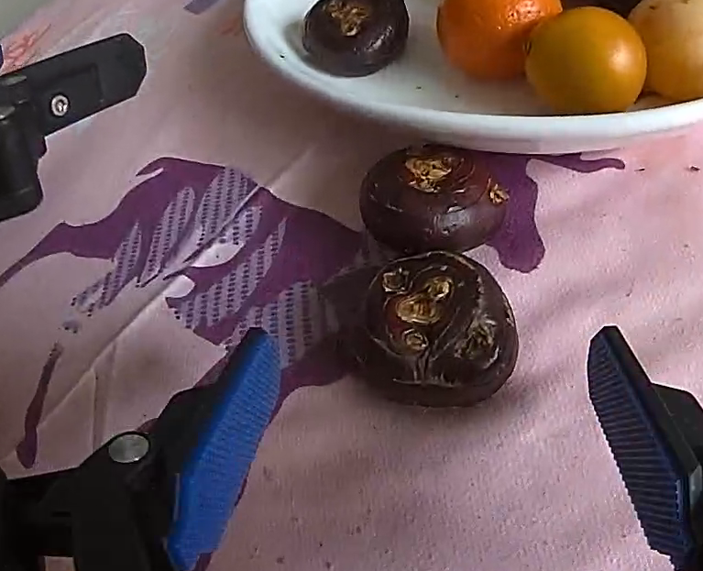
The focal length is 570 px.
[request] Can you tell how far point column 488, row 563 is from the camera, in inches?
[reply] Somewhere near 4.5 inches.
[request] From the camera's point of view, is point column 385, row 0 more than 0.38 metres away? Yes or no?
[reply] No
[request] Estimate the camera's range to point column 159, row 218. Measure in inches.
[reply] Roughly 8.2 inches.
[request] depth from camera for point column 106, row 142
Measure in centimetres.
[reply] Roughly 24.7 centimetres.
